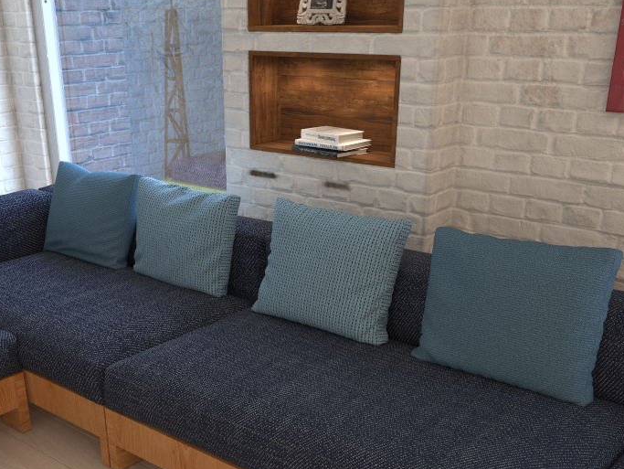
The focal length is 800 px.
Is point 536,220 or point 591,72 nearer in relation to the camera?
point 591,72

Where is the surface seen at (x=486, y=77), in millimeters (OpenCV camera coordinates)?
(578, -512, 2833)

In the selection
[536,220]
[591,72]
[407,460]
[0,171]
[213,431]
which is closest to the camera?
[407,460]

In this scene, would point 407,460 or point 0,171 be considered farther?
point 0,171

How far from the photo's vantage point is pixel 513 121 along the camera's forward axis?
9.19 feet

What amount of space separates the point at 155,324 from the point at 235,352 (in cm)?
41

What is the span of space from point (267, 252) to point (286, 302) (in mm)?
346

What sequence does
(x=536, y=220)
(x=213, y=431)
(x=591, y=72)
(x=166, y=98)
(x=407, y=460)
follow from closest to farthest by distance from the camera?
1. (x=407, y=460)
2. (x=213, y=431)
3. (x=591, y=72)
4. (x=536, y=220)
5. (x=166, y=98)

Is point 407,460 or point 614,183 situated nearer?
point 407,460

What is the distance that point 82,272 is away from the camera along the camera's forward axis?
3.27 metres

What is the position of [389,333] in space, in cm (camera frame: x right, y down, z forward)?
(26, 33, 269)

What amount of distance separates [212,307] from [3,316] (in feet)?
2.52

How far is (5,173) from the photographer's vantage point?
4.59m

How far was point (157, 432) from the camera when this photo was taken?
235 cm

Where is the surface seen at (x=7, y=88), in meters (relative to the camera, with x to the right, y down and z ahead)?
(-1.70, -0.81, 4.54)

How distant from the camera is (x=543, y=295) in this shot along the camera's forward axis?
2204mm

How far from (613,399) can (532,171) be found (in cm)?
86

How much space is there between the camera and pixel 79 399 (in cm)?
259

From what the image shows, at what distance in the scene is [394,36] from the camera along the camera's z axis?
9.23 ft

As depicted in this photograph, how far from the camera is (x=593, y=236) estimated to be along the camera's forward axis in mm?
2703

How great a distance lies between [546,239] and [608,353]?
639 mm

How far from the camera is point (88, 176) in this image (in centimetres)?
347

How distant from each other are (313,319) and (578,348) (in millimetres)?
849
